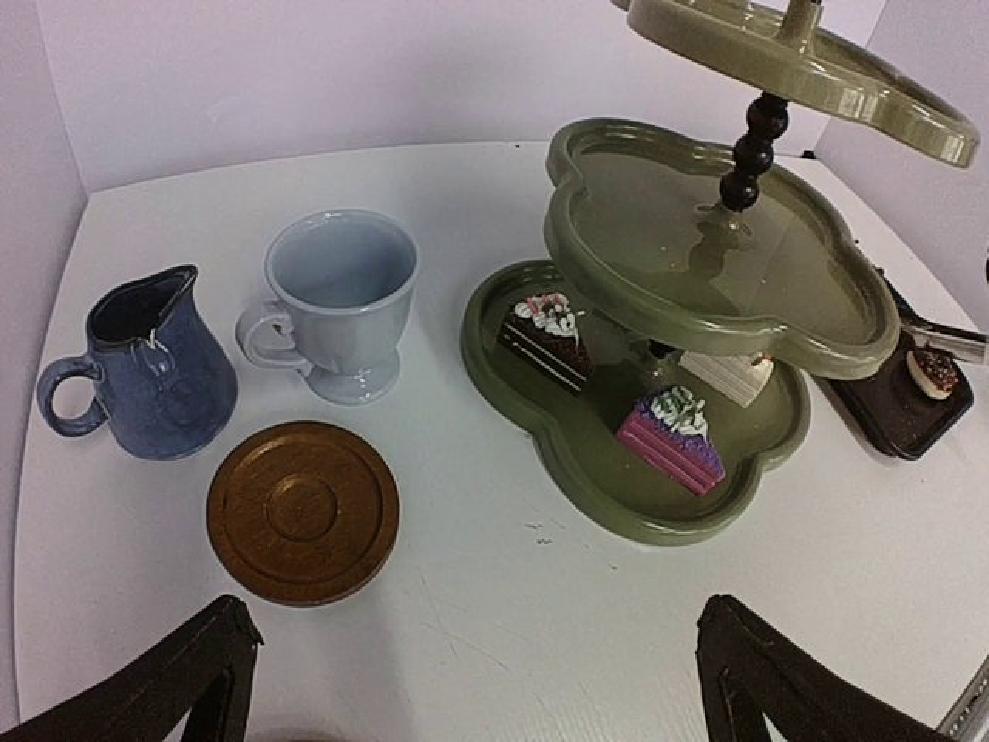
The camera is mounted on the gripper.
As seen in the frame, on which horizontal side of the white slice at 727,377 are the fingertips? Left
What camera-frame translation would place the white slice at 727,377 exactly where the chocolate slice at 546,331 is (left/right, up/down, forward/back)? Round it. 5 inches to the left, then 1 inch up, then 0 inches back
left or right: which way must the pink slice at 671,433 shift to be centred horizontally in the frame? Left
